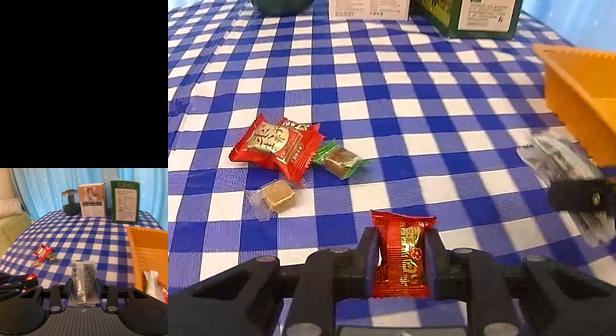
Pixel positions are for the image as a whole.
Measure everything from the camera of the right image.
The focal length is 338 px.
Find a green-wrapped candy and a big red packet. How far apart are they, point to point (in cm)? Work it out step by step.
Green-wrapped candy: at (340, 160), depth ≈ 26.2 cm
Big red packet: at (275, 146), depth ≈ 24.8 cm
Offset in the image plane ≈ 5.1 cm
Depth offset = 26.2 − 24.8 = 1.4 cm
Total distance = √(offset in the image plane² + depth offset²) = √(5.1² + 1.4²) = 5.3 cm
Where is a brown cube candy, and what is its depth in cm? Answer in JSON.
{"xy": [277, 196], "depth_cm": 23.2}
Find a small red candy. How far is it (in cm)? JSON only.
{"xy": [404, 255], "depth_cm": 14.1}
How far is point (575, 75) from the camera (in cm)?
38.9
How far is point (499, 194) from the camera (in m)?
0.271
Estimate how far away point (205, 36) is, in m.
0.439
